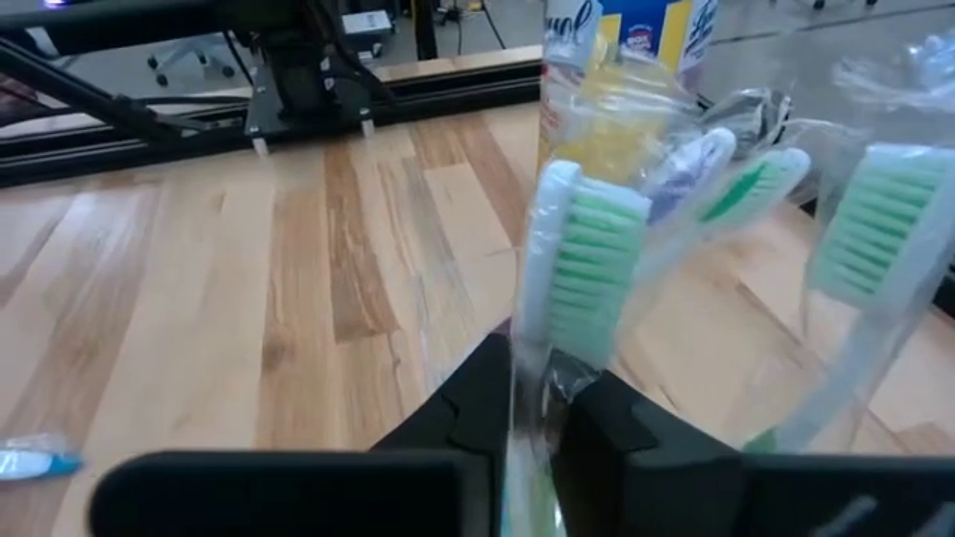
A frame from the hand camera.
How much do the fingers need to go left or right to get in line with the toothbrush at pixel [884, 248], in inches? Number only. Positive means right. -> +2.4
